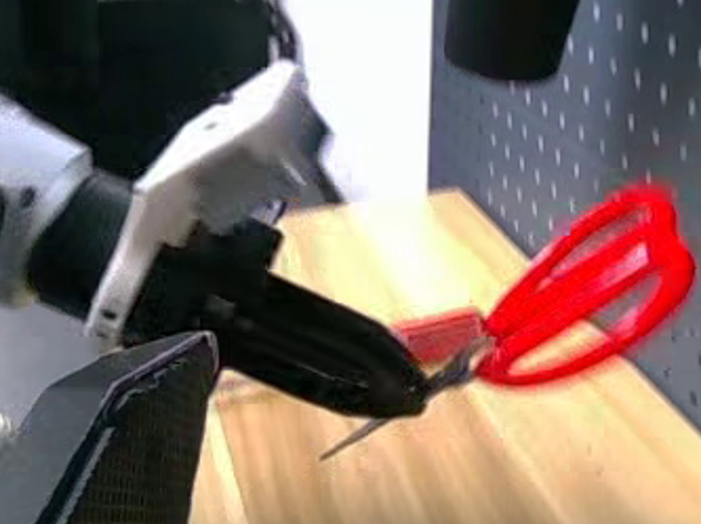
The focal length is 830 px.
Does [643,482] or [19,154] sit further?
[643,482]

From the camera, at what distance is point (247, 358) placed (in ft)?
0.959

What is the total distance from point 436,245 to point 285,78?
37.2cm

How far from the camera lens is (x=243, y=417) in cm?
45.4

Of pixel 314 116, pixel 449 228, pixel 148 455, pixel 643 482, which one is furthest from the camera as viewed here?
pixel 449 228

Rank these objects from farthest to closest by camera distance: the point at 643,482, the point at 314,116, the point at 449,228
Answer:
the point at 449,228, the point at 643,482, the point at 314,116

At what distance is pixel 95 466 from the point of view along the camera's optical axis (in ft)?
0.228

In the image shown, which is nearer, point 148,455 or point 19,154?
point 148,455

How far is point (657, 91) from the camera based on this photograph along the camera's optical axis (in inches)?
16.46

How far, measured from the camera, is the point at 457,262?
0.603 meters

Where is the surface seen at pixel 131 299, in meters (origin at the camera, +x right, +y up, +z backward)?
(-0.068, -0.012, -0.267)

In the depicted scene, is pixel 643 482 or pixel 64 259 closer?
pixel 64 259

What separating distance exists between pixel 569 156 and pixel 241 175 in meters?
0.315

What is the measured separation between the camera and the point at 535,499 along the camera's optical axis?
389 mm

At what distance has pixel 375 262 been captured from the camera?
60.8 cm

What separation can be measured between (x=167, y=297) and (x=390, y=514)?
0.174 m

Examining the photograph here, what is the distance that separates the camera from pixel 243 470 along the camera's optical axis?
0.416 meters

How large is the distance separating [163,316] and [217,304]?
1.8cm

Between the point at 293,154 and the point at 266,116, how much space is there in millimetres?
14

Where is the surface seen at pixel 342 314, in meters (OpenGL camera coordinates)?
(-0.003, -0.019, -0.300)

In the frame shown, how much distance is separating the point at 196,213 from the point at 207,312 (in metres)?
0.033

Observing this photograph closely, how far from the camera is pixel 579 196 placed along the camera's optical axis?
0.518 meters

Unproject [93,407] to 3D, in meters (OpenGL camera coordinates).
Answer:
(-0.023, -0.013, -0.076)
